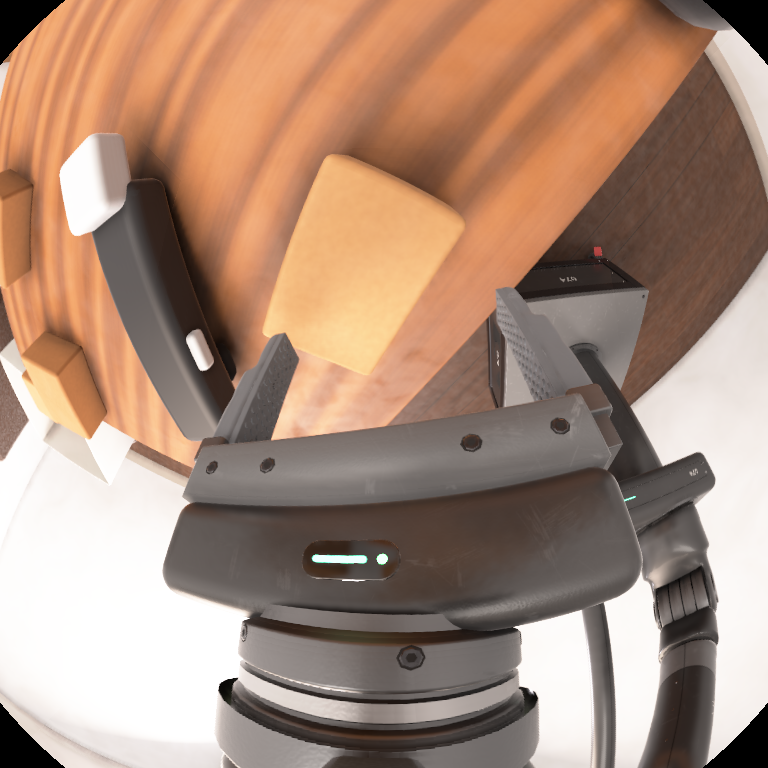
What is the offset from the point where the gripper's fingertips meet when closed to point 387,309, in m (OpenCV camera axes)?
(-0.001, -0.012, 0.017)

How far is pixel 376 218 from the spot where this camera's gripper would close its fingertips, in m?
0.055

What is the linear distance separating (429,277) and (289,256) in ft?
0.252

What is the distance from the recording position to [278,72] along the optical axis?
0.104 metres

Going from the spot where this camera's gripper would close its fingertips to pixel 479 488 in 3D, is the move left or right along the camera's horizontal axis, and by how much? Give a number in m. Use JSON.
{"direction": "right", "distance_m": 0.016}

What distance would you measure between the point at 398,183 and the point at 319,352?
11.3 cm

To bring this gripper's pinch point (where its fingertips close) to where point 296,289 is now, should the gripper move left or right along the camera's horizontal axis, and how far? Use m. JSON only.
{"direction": "left", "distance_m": 0.052}

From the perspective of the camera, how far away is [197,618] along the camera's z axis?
1.349 m

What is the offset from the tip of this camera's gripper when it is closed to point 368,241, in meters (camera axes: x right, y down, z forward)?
(-0.011, -0.042, -0.010)

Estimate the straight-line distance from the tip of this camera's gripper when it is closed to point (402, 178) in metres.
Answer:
0.098

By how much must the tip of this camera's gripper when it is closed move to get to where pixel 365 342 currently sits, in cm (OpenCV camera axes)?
(-1.4, 0.5, 3.3)

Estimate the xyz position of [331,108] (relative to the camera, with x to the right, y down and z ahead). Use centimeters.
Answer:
(-3.2, -16.5, 12.5)

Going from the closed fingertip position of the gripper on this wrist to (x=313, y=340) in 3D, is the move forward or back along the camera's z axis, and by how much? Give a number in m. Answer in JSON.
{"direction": "forward", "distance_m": 0.032}

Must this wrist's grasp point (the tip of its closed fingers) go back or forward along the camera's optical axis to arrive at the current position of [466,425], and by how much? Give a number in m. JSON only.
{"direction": "back", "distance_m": 0.086}

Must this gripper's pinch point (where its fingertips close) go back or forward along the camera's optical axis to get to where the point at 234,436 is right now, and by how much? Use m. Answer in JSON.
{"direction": "back", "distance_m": 0.048}

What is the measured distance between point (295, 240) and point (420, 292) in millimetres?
74

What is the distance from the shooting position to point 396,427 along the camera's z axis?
0.071 metres

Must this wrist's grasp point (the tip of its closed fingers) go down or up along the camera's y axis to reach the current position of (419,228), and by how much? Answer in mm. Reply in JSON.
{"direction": "up", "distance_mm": 47}

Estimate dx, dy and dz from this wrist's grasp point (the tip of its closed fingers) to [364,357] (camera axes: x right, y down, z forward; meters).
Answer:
(-0.015, 0.013, 0.040)

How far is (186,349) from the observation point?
180 millimetres
